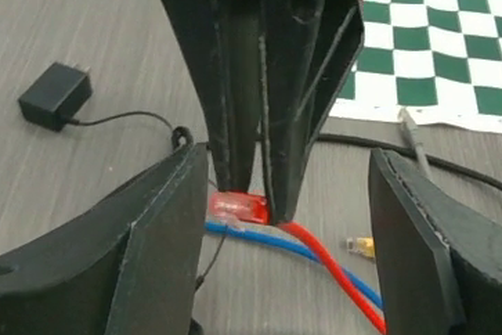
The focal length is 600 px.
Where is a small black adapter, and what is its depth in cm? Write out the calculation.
Location: (58, 92)
Edge pixels: (32, 122), (80, 70)
Size in pixels = √((80 - 32)² + (122 - 70)²) = 71 px
True size ≈ 5.5 cm
Distance from the camera = focal length · true size / size in pixels = 600 · 5.5 / 71 = 46.5 cm
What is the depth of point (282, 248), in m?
0.426
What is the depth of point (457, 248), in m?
0.081
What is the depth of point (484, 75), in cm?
57.0
